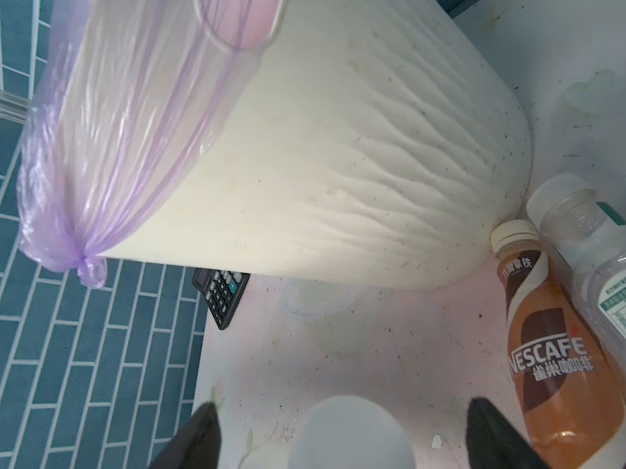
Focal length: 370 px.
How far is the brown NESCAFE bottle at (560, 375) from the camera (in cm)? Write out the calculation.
Actual size ≈ 5.1 cm
Endpoints: (519, 397), (603, 353)
Size in pixels = √((603 − 519)² + (397 − 353)²) = 95 px
Distance from the camera = focal length × actual size / size in pixels = 370 × 5.1 / 95 = 19.9 cm
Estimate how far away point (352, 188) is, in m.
0.206
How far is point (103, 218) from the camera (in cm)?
15.8
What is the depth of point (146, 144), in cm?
14.4
